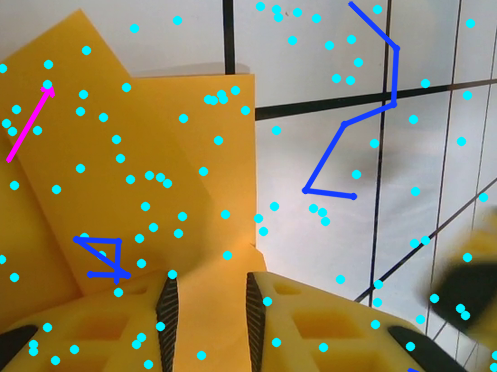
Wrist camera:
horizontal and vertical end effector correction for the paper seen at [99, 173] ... 2.4 cm left; 3.6 cm up
